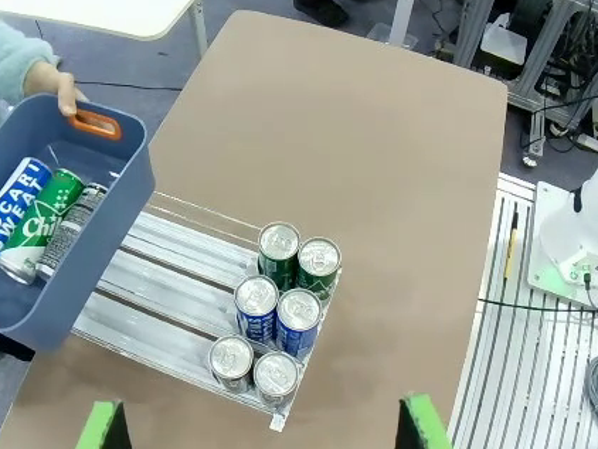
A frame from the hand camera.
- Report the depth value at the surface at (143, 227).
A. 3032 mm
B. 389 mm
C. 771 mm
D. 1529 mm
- C.
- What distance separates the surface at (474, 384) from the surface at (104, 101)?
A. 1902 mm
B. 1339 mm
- A.
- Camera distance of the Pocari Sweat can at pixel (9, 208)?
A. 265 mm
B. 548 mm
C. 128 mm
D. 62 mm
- B.
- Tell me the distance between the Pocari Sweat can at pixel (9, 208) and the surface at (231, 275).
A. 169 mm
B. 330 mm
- B.
